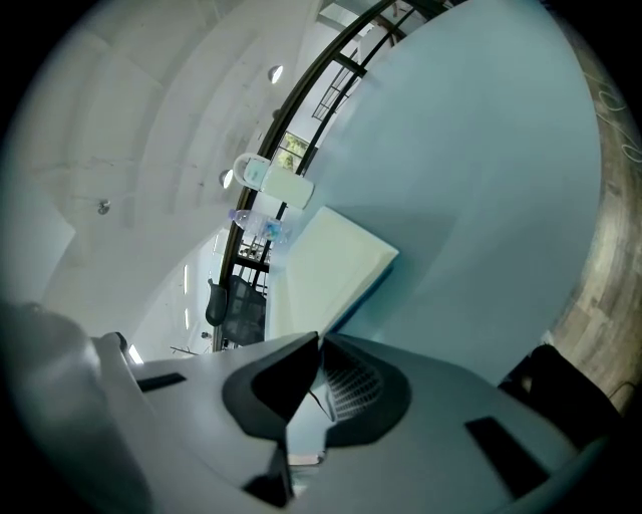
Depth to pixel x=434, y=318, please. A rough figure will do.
about 6 centimeters

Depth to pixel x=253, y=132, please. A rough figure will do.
about 447 centimeters

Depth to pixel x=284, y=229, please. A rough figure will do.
about 44 centimeters

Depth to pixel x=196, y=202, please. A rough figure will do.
about 376 centimeters

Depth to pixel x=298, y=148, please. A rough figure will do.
about 523 centimeters

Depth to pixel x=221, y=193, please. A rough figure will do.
about 492 centimeters

